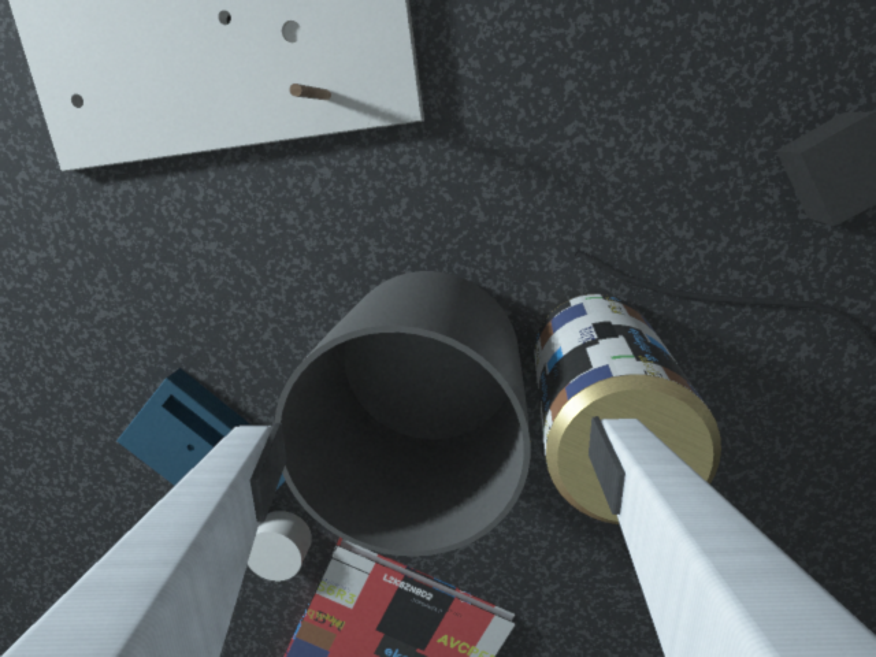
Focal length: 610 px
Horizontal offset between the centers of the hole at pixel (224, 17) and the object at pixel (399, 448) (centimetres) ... 20.8
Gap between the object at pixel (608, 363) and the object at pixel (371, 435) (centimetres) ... 0.6
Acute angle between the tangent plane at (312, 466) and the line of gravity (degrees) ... 1
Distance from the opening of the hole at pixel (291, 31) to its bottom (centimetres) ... 0.3
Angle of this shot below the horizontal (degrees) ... 70
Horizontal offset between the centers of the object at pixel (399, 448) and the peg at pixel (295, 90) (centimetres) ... 15.4
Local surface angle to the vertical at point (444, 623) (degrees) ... 90
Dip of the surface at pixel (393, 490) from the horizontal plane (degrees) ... 88
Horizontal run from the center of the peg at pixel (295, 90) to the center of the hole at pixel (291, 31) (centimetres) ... 3.3
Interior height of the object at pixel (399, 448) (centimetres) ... 9.9
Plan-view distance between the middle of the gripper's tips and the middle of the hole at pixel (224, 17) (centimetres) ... 16.6
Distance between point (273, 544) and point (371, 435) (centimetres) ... 10.8
